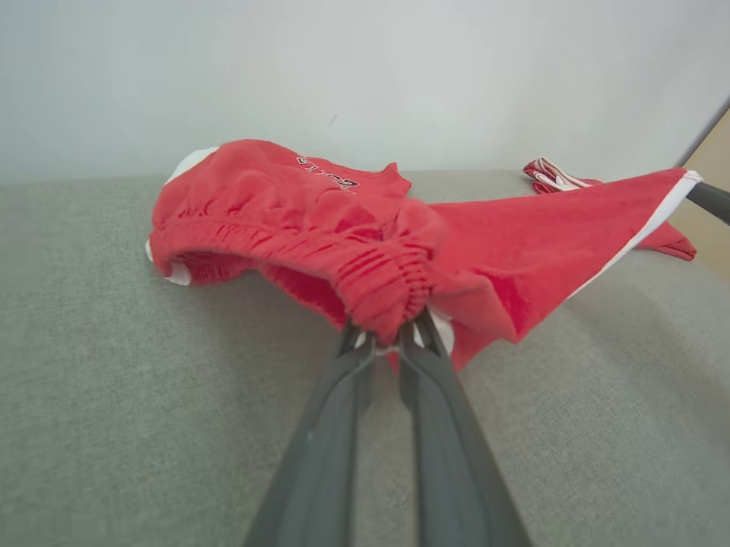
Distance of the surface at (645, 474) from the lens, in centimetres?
20.0 cm
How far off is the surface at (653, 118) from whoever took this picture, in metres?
0.964 m
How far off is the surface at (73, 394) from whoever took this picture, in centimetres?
16.1 cm
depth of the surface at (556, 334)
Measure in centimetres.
26.0 cm
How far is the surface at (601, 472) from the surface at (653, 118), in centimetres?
115.7 cm
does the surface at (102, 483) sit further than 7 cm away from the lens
Yes
